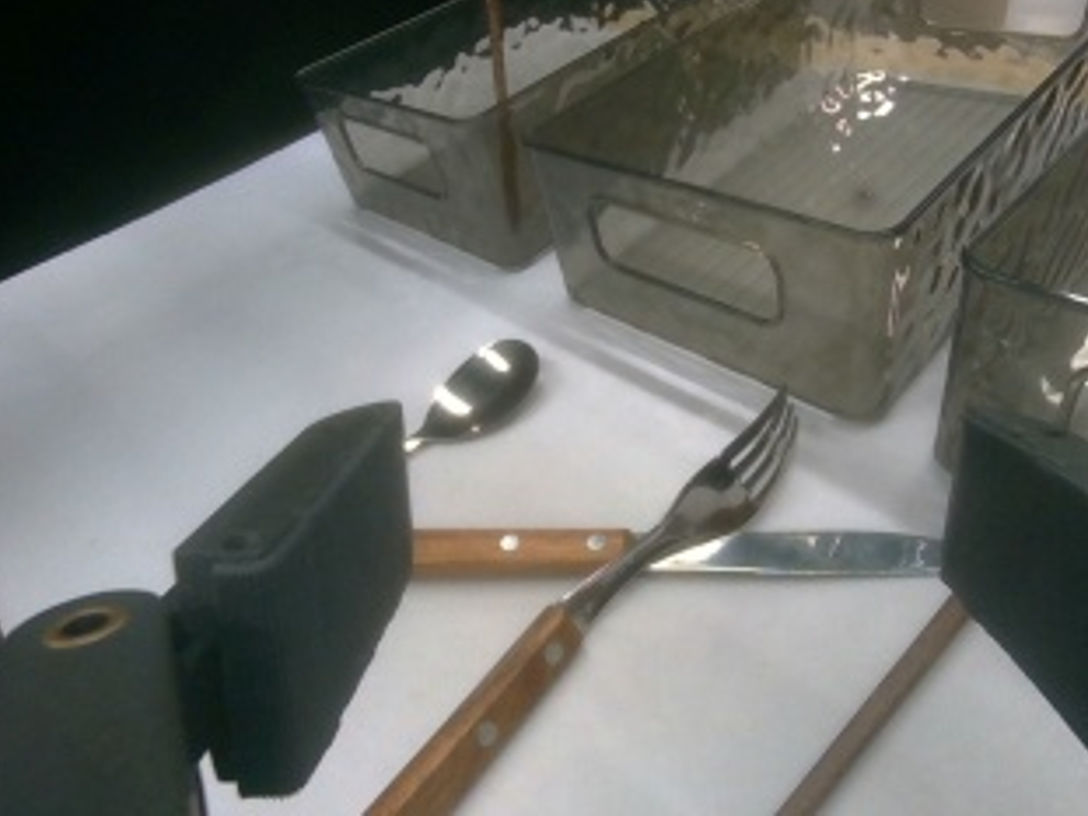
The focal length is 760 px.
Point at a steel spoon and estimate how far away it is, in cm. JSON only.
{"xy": [481, 393], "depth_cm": 28.7}
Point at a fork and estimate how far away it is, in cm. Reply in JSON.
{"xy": [725, 492], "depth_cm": 22.9}
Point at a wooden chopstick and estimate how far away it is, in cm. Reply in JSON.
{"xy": [946, 621], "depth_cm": 20.0}
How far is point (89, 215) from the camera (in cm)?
101.1
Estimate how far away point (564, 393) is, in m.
0.295
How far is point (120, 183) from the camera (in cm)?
99.5
